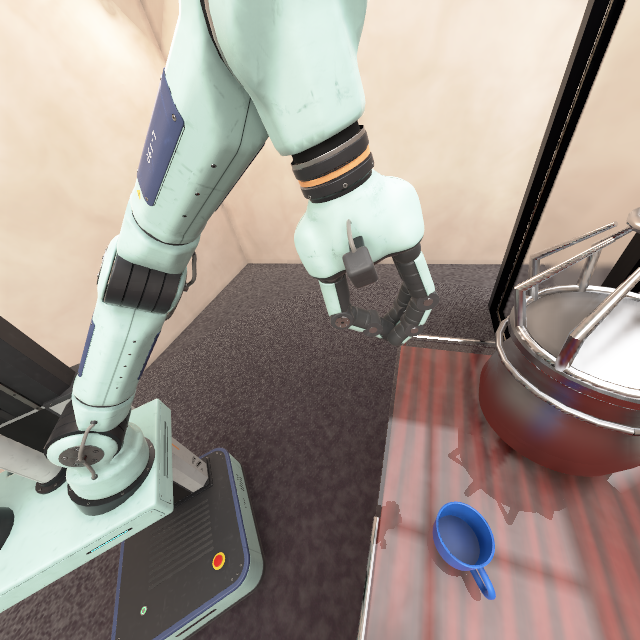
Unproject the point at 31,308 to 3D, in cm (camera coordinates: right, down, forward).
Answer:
(-171.1, -6.8, 150.0)

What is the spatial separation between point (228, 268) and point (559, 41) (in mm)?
3106

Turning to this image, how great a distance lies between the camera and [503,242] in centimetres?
226.2

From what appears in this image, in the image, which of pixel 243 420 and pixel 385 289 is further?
pixel 385 289

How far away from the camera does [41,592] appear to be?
117.7cm

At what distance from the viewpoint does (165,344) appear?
2339 millimetres

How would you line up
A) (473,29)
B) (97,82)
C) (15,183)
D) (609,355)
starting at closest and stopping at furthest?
(609,355) < (15,183) < (473,29) < (97,82)

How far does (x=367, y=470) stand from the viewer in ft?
4.302

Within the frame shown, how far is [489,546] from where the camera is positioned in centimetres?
43.5

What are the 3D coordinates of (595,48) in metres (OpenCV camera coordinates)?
(1.122, -1.106, 1.030)

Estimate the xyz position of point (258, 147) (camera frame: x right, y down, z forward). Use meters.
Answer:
(-0.049, -0.137, 0.200)

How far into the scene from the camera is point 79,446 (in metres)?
0.476

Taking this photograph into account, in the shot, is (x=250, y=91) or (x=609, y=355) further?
(x=609, y=355)

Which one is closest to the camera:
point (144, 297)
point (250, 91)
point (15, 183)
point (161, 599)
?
point (250, 91)

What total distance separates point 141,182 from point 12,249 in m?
1.955

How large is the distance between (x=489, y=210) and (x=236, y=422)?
2.580m

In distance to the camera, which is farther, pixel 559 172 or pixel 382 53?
pixel 382 53

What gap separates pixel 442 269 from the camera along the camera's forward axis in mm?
2497

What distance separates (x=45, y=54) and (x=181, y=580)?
2.777 metres

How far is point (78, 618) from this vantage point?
108.9cm

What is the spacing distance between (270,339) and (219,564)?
4.770ft

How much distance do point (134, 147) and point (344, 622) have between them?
307.5 cm

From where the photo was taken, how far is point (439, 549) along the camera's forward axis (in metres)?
0.469
